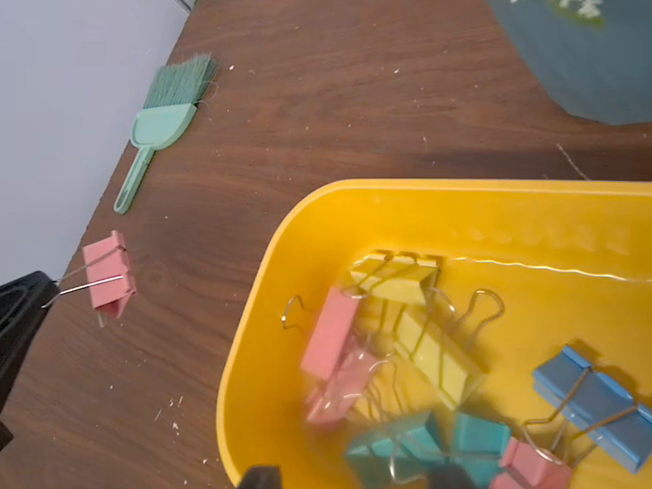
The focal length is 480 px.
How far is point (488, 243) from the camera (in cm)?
26.8
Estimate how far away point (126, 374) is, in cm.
43.6
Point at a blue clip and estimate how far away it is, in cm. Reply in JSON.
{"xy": [597, 404], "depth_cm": 21.8}
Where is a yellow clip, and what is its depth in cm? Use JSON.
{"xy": [450, 371], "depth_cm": 25.3}
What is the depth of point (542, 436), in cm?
23.3
